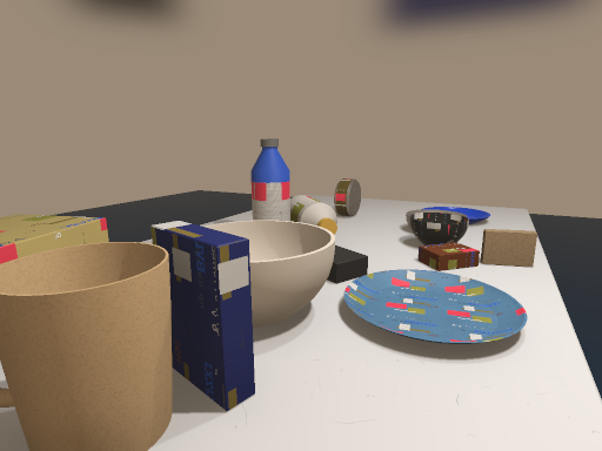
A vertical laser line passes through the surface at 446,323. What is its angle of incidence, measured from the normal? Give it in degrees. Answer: 0 degrees
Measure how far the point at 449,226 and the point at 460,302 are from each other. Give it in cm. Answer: 19.2 cm
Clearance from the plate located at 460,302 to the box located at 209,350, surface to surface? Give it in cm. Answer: 11.6 cm
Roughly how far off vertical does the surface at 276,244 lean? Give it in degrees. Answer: 16 degrees
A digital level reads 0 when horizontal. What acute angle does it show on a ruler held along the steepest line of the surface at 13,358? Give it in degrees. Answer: 87 degrees
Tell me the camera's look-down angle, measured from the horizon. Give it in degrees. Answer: 13 degrees
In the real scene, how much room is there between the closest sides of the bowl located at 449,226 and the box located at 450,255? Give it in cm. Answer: 1.8 cm
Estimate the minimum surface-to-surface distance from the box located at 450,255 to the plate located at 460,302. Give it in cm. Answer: 4.5 cm
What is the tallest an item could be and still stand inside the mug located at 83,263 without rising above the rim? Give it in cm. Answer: 9.9 cm
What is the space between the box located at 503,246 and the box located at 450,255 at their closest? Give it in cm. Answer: 1.2 cm
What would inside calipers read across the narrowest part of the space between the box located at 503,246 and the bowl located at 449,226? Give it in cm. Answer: 4.3 cm
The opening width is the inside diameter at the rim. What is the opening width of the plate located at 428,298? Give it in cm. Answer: 16.4 cm
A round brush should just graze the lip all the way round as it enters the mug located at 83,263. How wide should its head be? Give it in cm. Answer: 8.5 cm
